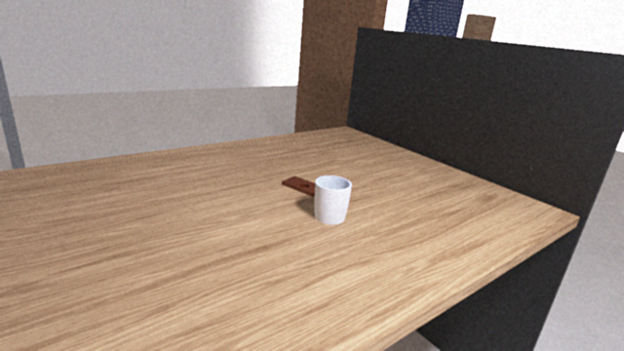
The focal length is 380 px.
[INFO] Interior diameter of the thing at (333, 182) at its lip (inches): 2.7 inches
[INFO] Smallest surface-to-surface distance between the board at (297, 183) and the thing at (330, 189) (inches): 2.4 inches
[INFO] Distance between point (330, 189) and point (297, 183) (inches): 7.8 inches
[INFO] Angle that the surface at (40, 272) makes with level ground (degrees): 0°
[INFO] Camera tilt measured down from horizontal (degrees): 23°
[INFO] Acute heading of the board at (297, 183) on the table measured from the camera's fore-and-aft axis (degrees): 56°
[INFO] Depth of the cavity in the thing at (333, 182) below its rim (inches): 2.8 inches
